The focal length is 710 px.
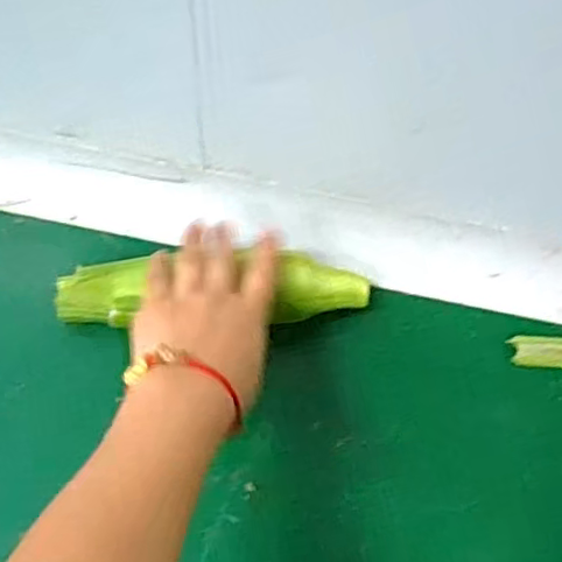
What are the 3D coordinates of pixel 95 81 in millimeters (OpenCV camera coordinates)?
(-158, -170, 603)

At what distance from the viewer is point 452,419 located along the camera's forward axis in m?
0.535

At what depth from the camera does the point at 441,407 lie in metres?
0.534

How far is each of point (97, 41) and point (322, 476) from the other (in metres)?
0.406

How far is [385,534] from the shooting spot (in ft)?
1.611

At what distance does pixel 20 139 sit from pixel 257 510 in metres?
0.358

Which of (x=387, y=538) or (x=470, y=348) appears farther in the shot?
(x=470, y=348)

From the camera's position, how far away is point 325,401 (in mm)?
511

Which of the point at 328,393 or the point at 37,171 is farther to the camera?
the point at 37,171

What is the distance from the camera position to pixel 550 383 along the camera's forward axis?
1.815ft

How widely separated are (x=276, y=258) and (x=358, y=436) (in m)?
0.141

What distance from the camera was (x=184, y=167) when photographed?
21.45 inches

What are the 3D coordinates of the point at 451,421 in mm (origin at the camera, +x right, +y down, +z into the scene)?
(128, 106, 535)

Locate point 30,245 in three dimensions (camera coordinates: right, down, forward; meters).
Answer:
(-0.197, -0.028, 0.557)

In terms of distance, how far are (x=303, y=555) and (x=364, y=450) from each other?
0.272ft

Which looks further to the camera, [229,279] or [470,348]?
[470,348]

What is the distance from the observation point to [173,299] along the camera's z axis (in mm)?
439

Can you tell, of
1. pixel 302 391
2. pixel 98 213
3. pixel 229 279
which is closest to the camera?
pixel 229 279

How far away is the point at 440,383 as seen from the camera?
53.8cm

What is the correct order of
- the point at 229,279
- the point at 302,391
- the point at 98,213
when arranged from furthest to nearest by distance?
1. the point at 98,213
2. the point at 302,391
3. the point at 229,279

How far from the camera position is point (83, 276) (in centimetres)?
51.0

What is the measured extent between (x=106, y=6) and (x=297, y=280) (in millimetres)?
310

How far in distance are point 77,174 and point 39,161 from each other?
0.034m
